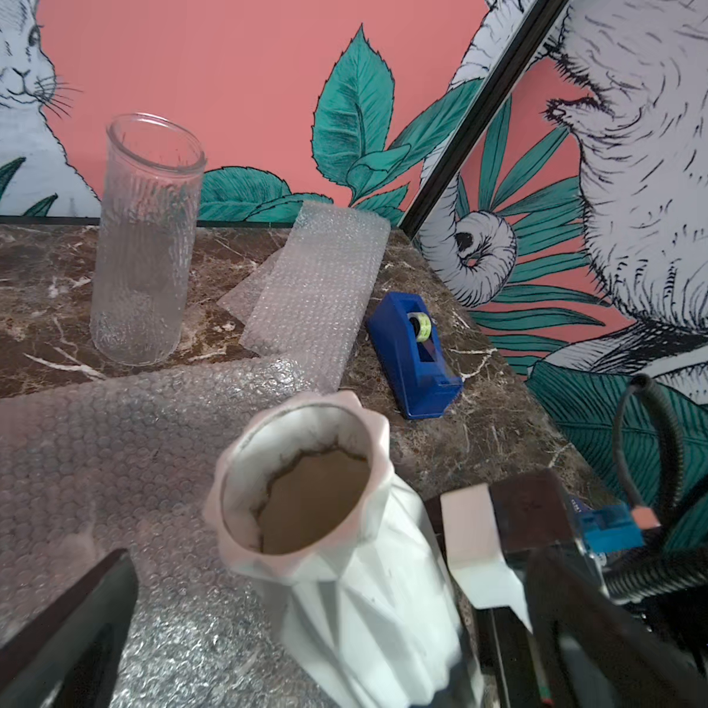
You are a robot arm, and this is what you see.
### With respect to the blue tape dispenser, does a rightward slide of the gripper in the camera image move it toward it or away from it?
toward it

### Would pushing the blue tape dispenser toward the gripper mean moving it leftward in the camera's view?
yes

